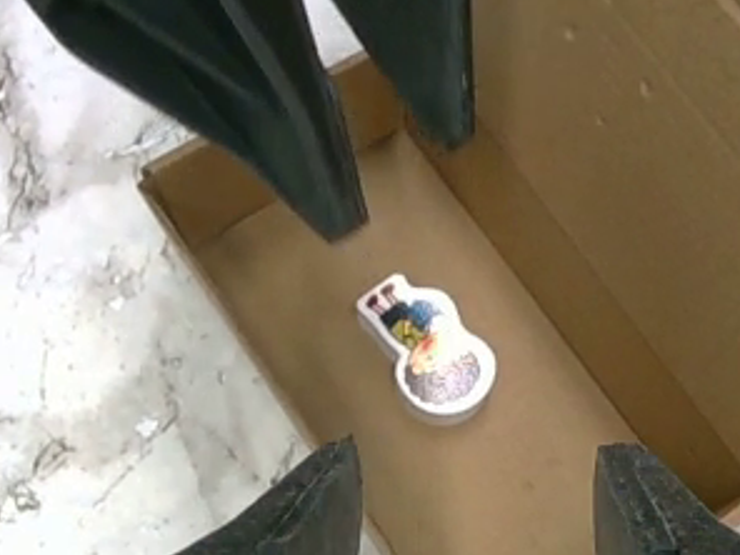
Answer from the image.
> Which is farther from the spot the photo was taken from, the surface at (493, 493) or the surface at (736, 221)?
the surface at (493, 493)
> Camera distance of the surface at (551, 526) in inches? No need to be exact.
roughly 12 inches
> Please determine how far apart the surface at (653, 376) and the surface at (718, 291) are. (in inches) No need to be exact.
roughly 2 inches
